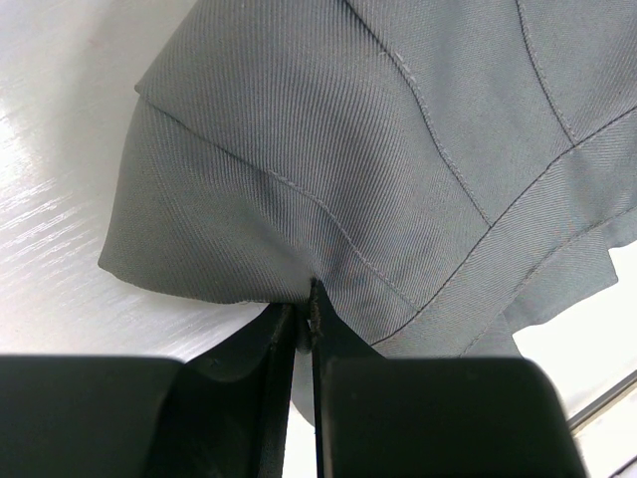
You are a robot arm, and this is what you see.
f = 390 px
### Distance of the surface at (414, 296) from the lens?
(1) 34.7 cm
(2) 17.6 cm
(2)

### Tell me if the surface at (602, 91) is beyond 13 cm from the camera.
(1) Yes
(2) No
(1)

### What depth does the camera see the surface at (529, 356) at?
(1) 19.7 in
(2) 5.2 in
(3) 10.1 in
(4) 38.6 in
(3)

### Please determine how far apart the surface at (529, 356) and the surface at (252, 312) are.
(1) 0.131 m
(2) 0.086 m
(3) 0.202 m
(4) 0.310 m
(3)

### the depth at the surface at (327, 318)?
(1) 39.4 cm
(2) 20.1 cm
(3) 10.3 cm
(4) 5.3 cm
(3)

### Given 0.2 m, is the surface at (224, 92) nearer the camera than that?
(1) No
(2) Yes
(2)

